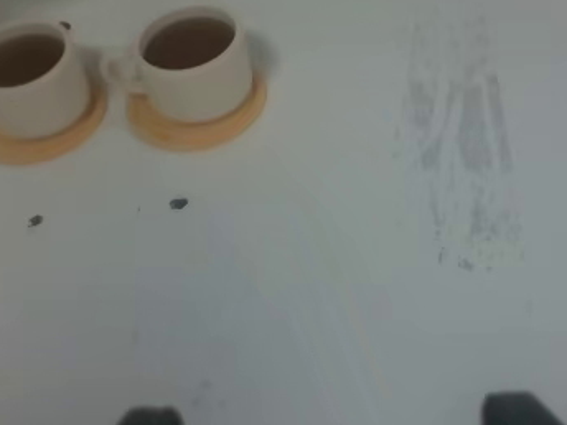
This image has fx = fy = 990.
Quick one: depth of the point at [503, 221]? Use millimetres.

That's 444 mm.

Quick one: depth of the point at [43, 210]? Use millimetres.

Looks like 488 mm.

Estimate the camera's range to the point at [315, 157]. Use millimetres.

Looks like 485 mm.

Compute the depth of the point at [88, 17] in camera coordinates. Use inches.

Estimated at 23.0 in.

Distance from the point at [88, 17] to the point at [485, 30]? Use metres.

It comes to 0.230 m.

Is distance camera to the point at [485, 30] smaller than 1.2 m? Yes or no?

yes

